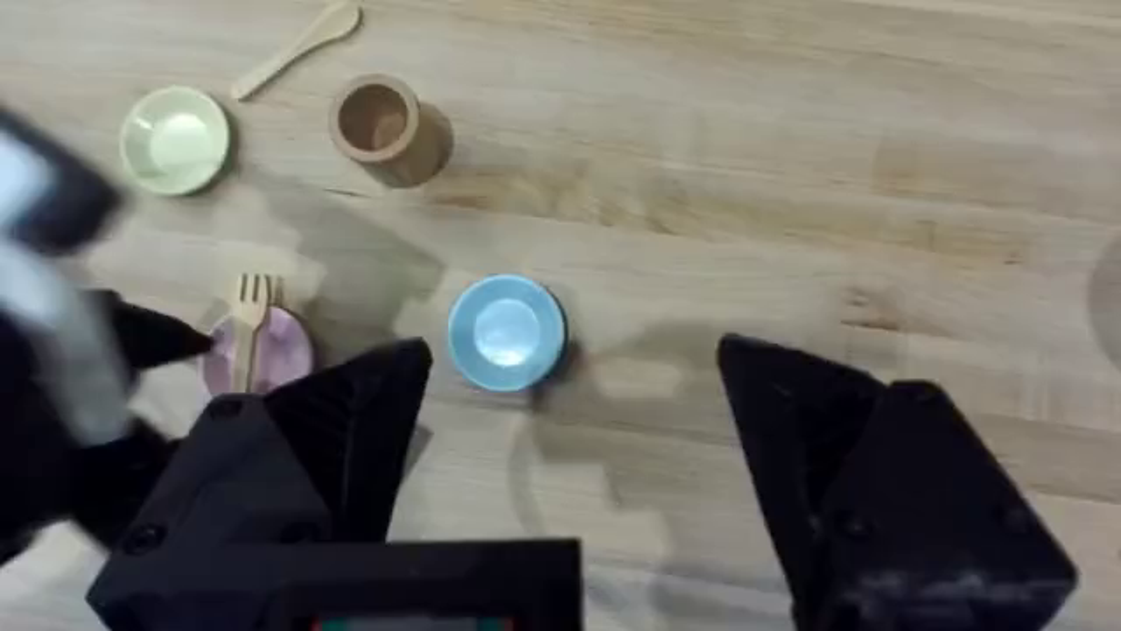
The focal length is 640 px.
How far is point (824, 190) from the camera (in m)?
0.435
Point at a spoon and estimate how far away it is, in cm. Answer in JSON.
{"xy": [300, 49], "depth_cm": 46.5}
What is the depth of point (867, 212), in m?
0.432
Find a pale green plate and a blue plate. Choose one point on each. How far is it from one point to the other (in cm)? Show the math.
Pale green plate: at (172, 139), depth ≈ 46.0 cm
Blue plate: at (508, 330), depth ≈ 43.2 cm
Difference across the image ≈ 28.0 cm
Depth difference = 46.0 − 43.2 = 2.8 cm
Total distance = √(difference across the image² + depth difference²) = √(28.0² + 2.8²) = 28.1 cm
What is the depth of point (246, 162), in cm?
46.0
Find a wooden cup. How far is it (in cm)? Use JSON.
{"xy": [380, 125], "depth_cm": 42.9}
